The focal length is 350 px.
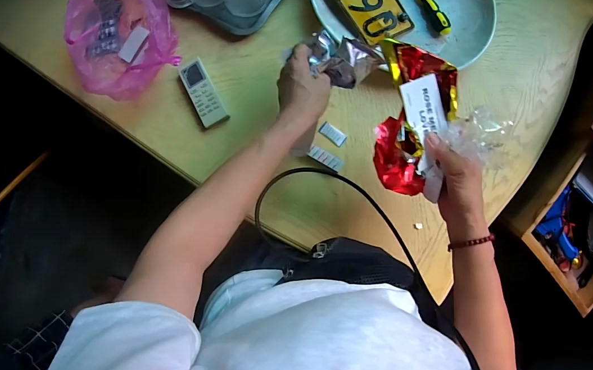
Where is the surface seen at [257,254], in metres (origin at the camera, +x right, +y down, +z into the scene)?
(-0.061, 0.110, 0.541)

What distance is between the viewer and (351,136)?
541 mm

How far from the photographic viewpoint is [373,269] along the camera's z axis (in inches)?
14.78

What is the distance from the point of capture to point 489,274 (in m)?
0.337

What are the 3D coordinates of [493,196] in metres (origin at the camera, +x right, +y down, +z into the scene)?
(0.330, 0.010, 0.514)

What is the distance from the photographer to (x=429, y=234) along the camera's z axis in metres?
0.530

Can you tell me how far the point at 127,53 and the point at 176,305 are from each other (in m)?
0.510

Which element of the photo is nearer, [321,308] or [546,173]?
[321,308]

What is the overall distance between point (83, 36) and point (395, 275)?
0.631 metres

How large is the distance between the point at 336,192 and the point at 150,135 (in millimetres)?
340

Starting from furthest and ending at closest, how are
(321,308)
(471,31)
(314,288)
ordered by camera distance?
1. (471,31)
2. (314,288)
3. (321,308)

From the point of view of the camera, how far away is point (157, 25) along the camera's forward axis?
1.536ft

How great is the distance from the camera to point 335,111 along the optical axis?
545mm

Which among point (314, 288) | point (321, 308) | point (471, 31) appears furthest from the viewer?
point (471, 31)

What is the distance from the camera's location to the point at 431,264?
0.524m

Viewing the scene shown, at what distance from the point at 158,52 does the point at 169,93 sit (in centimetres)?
10.3

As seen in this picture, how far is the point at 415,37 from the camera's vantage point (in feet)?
1.658

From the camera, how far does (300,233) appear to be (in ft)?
1.820

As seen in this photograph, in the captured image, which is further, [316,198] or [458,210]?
[316,198]

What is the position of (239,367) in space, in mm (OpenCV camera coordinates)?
(-31, 102, 173)

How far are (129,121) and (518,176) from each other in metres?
0.699

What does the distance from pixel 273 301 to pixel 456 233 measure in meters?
0.224

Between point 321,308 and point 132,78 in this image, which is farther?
point 132,78
